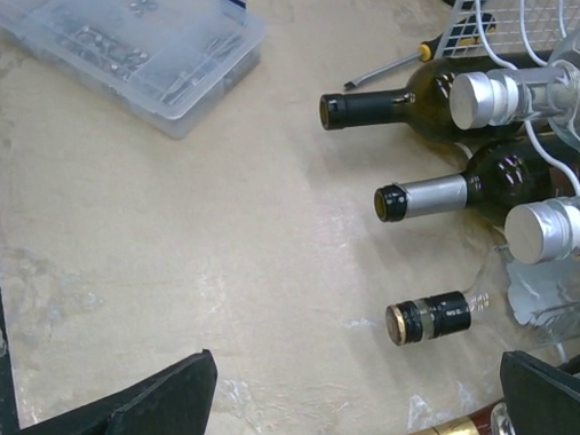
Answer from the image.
Operator: How far off is the spot at <36, 306> from whoever took this picture?
Robot: about 371 mm
Operator: Work out how far the spot at <340, 8> is from the camera's viewpoint.
Robot: about 552 mm
Operator: Say the depth of the spot at <262, 405>.
Robot: about 344 mm
Operator: What's the z-distance of the spot at <298, 156> from the camera?
Robot: about 450 mm
Operator: Could you figure out which of the spot at <446, 161> and the spot at <470, 349> is farther away?
Robot: the spot at <446, 161>
